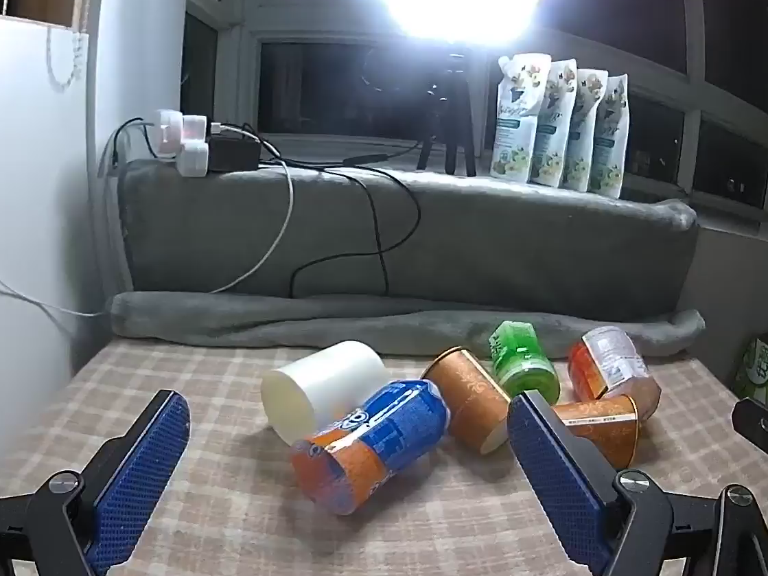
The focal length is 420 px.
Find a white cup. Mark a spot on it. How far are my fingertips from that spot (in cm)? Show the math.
Where the fingertips would meet: at (347, 387), depth ≈ 13.1 cm
White cup: at (305, 395), depth ≈ 30.4 cm
Forward = object depth - fingertip depth = 30.4 - 13.1 = 17.3 cm
Right of the fingertips ≈ -3.2 cm
Down from the fingertips ≈ 5.2 cm
Total distance = sqrt(forward^2 + right^2 + down^2) = sqrt(17.3^2 + (-3.2)^2 + 5.2^2) = 18.3 cm
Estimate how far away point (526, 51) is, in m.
1.062
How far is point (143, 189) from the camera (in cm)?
47.0
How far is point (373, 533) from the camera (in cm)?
25.4
